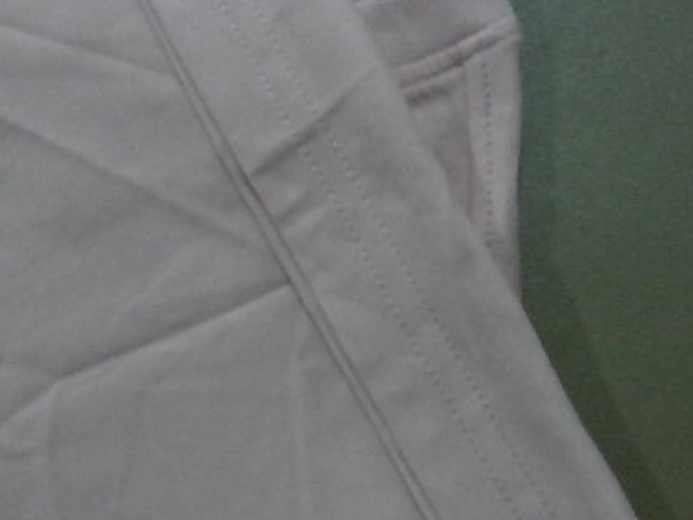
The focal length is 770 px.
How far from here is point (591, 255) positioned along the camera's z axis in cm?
15.7

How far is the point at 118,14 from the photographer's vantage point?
0.567 feet

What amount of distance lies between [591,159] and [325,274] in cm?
6.1

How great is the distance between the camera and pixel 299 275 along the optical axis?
164 millimetres

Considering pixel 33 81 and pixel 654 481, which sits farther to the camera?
pixel 33 81

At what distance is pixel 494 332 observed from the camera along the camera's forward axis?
0.513 feet

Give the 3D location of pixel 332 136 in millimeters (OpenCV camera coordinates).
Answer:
(-3, -26, 165)

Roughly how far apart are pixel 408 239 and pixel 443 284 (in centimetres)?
1.2

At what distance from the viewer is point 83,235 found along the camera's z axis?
0.560 feet

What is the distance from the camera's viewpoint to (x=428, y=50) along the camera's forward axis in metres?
0.163

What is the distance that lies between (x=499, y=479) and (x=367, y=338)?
0.130ft

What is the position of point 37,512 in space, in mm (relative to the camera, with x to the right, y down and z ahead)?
(-65, 53, 167)

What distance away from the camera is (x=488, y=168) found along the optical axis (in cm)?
16.0

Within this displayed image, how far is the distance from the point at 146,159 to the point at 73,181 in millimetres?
17

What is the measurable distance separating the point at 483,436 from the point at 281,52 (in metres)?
0.092

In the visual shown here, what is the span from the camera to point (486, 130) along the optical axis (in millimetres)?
160

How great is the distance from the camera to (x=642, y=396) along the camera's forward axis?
0.501 feet

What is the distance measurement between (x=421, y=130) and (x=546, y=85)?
28 millimetres

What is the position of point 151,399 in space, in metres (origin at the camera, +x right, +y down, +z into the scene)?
(-0.041, 0.030, 0.166)
